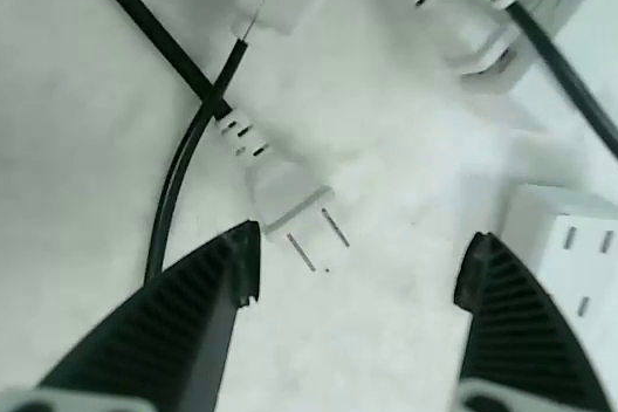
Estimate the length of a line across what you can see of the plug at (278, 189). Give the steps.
Real span ≈ 1.9 cm
Edge pixels: (257, 215), (300, 164)
Apparent span = sqrt((300 - 257)^2 + (215 - 164)^2) = 67 px
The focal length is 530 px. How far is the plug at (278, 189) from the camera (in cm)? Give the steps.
Depth = focal length * real span / apparent span = 530 * 1.9 / 67 = 15.0 cm
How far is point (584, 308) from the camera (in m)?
0.162
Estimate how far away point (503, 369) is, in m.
0.083
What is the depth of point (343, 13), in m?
0.152
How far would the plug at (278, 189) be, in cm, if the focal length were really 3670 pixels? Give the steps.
Depth = focal length * real span / apparent span = 3670 * 1.9 / 67 = 104.1 cm
